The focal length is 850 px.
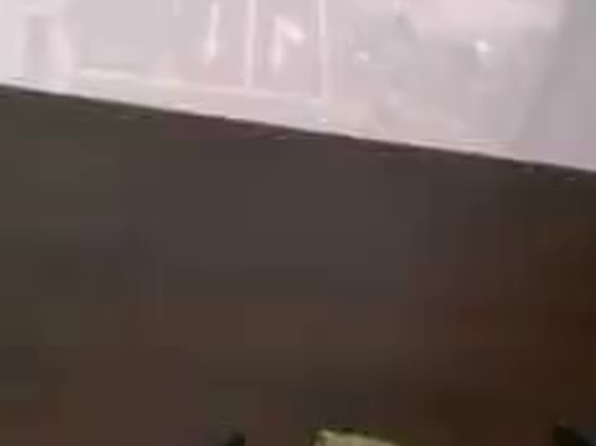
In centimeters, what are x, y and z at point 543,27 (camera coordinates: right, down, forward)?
(15.3, -12.2, 52.2)

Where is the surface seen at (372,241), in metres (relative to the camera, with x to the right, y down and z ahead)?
(0.028, 0.007, 0.309)

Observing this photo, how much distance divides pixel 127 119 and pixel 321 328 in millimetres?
126

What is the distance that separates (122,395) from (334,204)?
11.2 centimetres

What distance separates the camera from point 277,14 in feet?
1.668

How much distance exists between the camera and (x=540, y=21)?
51.9 centimetres

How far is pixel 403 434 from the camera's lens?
0.248m

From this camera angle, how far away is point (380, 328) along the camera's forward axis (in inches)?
10.97

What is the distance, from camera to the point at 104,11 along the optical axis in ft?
1.641

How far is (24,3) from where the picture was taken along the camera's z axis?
0.494 m

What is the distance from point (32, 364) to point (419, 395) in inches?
4.53

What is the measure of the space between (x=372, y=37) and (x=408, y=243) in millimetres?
243

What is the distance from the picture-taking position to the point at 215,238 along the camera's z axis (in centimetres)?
30.1

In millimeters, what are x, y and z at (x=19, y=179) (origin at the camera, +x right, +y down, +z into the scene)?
(-98, -15, 311)

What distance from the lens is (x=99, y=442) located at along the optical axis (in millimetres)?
236

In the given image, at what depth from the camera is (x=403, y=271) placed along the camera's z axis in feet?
0.983
